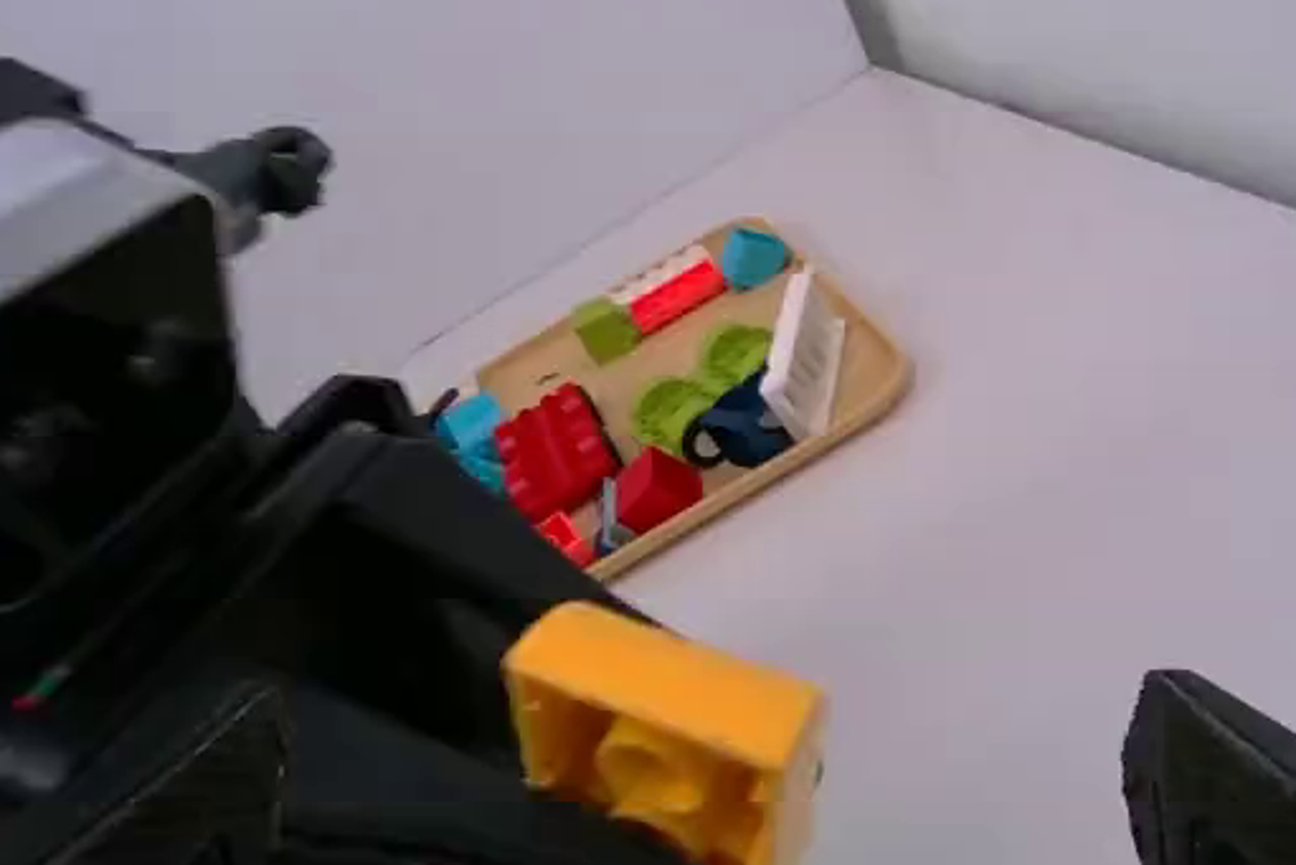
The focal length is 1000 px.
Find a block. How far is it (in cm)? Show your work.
Pixel: (604, 323)
Endpoints: (591, 299), (620, 356)
Span in pixels = sqrt((620 - 591)^2 + (356 - 299)^2) = 64 px
True span ≈ 4.0 cm
Distance from the camera = focal length * true span / span in pixels = 1000 * 4.0 / 64 = 62.5 cm
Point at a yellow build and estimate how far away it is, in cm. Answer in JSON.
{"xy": [678, 736], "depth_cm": 11.0}
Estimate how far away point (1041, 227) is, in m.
0.544
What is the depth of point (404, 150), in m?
0.753
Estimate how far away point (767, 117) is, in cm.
83.1
